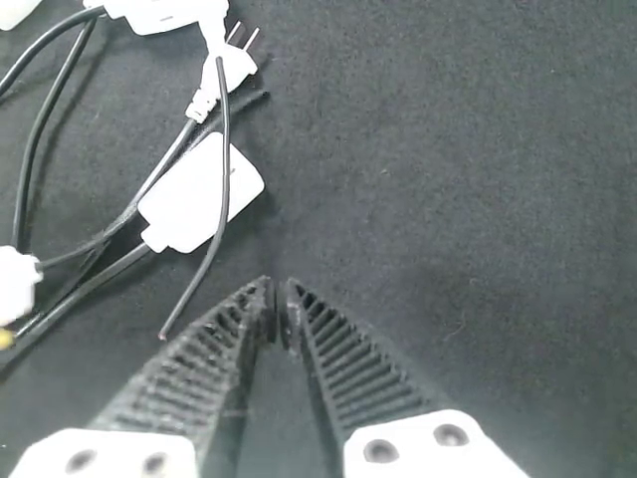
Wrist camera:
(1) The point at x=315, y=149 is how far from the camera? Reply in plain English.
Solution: About 21.2 centimeters.
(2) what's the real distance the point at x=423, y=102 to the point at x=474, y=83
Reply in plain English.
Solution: Roughly 2.6 centimeters.
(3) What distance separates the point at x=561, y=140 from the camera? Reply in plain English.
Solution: Close to 20.6 centimeters.
